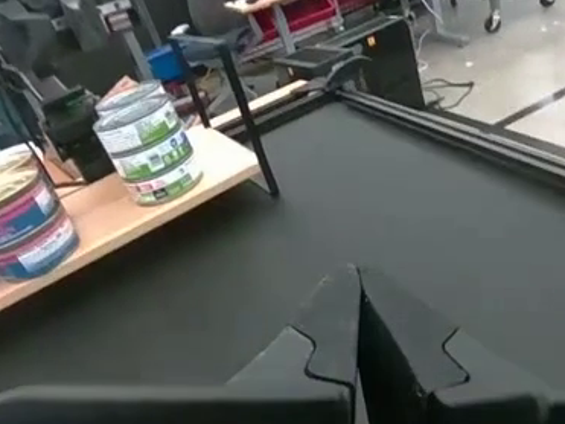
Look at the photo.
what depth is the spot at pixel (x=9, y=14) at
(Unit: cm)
Somewhere near 45.8 cm.
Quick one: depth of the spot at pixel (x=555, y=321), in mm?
Close to 307 mm.
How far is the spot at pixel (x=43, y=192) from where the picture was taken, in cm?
About 49.0 cm.
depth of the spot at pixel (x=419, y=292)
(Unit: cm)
It's roughly 37.2 cm from the lens.
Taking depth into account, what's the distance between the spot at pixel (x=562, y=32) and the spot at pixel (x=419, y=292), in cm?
Straight line: 341.6 cm.
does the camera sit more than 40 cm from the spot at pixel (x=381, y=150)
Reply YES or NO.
YES
